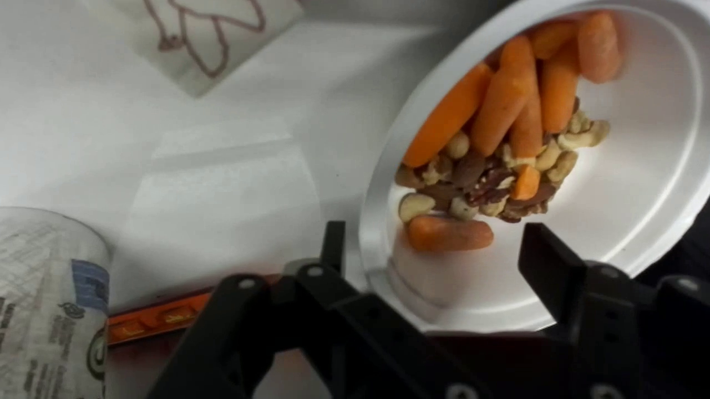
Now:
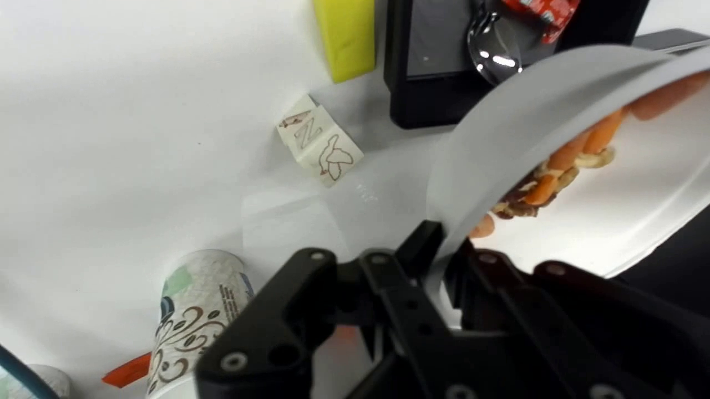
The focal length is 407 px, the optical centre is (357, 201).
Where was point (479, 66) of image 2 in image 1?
out of view
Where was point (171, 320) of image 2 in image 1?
out of view
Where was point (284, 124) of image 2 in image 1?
out of view
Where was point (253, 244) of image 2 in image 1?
[117, 207]
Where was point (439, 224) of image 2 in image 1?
on the gripper
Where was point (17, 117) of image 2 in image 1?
out of view
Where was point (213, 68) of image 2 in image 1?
out of view
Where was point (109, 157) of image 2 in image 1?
out of view
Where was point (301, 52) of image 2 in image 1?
out of view
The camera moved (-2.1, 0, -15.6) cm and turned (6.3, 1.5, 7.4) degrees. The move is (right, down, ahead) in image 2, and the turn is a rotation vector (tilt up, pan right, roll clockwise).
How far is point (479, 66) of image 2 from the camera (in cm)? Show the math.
Match in image 1: out of view, so can't triangulate
Depth ~ 27.7 cm
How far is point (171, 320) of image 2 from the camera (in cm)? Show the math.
Match in image 1: out of view, so can't triangulate
Depth ~ 25.7 cm
